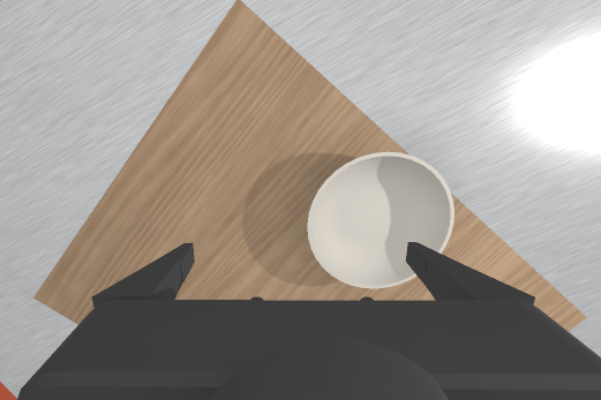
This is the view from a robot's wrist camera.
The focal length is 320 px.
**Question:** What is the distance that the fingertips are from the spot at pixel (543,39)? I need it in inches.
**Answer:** roughly 9.9 inches

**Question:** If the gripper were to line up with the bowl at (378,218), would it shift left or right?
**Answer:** right

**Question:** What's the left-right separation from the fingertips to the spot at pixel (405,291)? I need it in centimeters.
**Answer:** right 11.0 centimeters

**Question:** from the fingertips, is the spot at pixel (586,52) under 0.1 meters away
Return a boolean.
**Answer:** false

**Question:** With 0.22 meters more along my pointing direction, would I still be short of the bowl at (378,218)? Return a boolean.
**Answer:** false

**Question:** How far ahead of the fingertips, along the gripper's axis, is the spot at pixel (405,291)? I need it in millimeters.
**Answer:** roughly 124 millimeters

